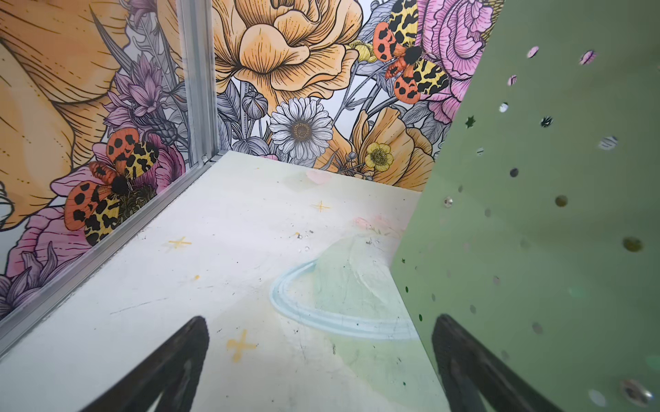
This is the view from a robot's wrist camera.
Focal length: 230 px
Pixel (355, 77) is at a depth of 418 millimeters.
In this photo, of pixel (441, 137) and pixel (116, 90), the more distant one is pixel (441, 137).
In this image, the depth of pixel (510, 99) is roughly 149 millimeters.
